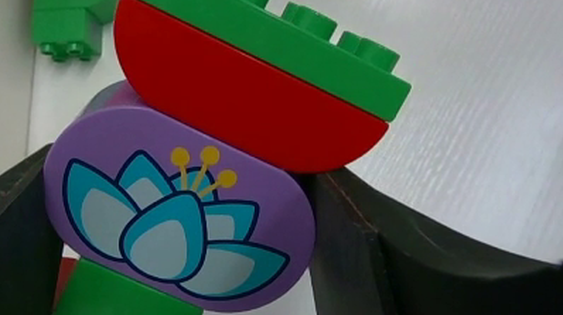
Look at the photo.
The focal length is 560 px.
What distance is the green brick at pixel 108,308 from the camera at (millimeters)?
The camera is 129 mm from the green brick at pixel 108,308.
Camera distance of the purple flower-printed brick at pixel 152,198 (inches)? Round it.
The depth is 5 in.
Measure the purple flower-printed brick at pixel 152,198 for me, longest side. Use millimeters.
Looks like 62 mm.
